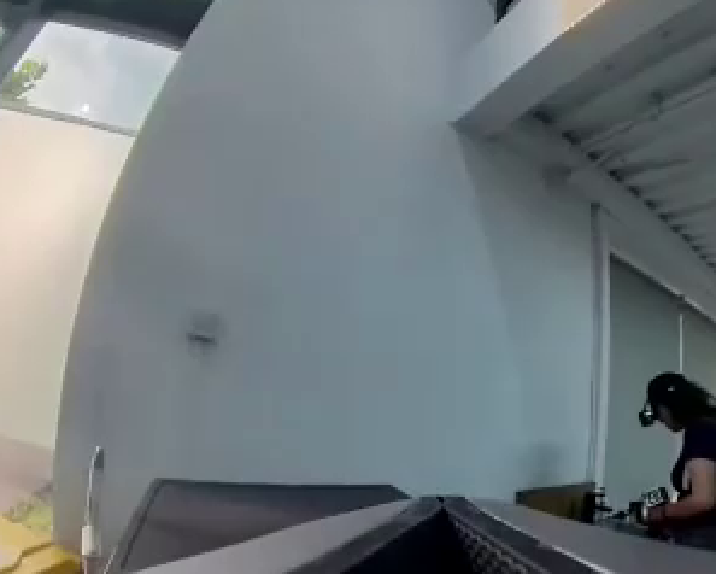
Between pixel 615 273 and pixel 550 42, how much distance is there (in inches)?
78.76

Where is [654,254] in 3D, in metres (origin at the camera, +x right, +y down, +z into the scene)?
(2.444, -0.326, 2.403)

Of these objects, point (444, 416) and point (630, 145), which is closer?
point (444, 416)

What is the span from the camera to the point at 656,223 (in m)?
2.252

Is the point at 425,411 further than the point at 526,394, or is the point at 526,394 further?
the point at 526,394

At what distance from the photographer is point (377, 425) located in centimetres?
126.4

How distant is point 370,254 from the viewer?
1388 millimetres

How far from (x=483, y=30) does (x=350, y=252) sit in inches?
71.42

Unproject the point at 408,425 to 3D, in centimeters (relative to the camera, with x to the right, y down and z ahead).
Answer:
(18.1, 52.8, 130.9)

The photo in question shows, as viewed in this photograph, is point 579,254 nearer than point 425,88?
No

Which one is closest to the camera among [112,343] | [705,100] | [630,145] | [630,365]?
[112,343]

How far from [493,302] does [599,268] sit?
1.008 metres

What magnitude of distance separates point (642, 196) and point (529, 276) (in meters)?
1.442

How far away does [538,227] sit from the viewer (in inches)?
71.20

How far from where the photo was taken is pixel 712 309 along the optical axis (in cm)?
307.0

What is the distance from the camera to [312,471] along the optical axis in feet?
3.771

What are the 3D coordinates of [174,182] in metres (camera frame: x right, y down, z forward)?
(-0.608, -0.345, 1.171)

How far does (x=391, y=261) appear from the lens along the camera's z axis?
1.420m

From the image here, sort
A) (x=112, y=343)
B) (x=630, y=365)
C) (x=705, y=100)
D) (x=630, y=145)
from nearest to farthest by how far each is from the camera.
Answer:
(x=112, y=343) → (x=705, y=100) → (x=630, y=145) → (x=630, y=365)

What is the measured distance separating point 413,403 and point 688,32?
2025 mm

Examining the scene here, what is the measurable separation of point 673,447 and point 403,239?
3412 mm

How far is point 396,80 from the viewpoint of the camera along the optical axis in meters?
1.608

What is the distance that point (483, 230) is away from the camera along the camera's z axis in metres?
1.640
